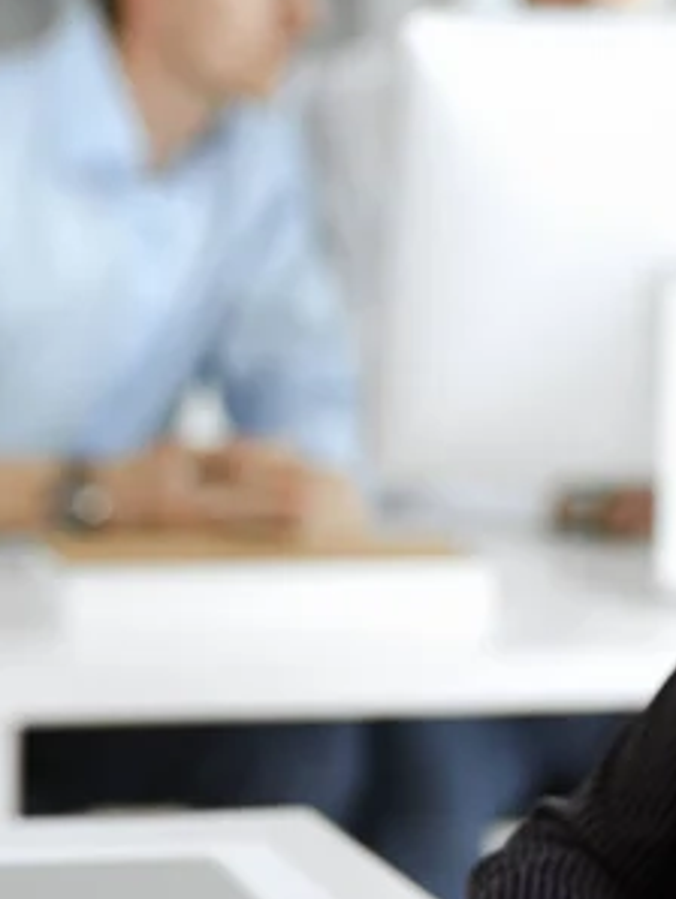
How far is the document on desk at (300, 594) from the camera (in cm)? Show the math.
Opposite edges: (58, 582), (497, 588)
Real span ≈ 32.3 cm
Apparent span = √((497 − 58)² + (588 − 582)²) = 439 px
Focal length ≈ 4060 px
Depth = focal length × real span / apparent span = 4060 × 32.3 / 439 = 298.7 cm
